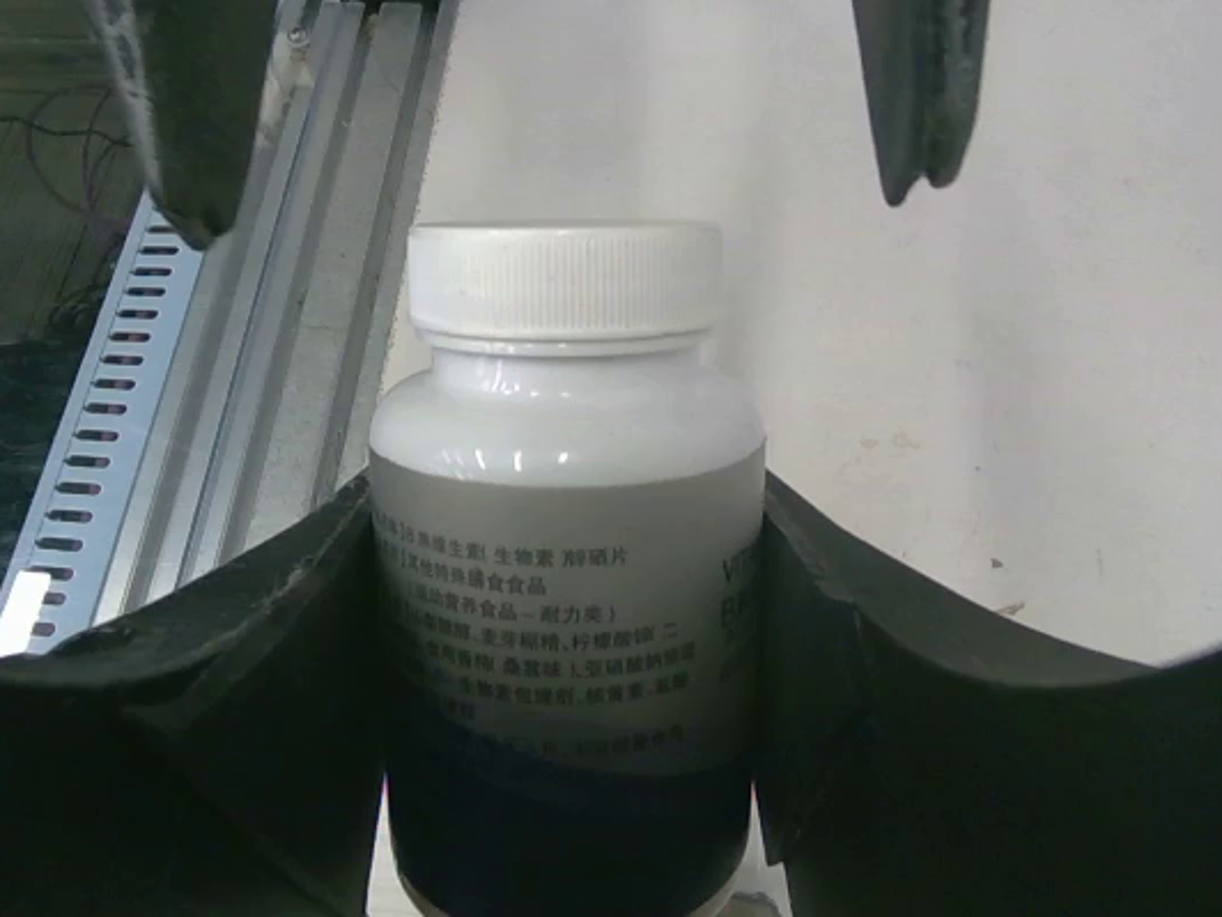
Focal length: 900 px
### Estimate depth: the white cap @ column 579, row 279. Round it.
The depth is 0.09m.

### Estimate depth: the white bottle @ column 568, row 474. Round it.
The depth is 0.09m.

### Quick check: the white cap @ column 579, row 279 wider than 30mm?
No.

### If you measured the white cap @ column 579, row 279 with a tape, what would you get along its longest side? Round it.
It comes to about 0.04m.

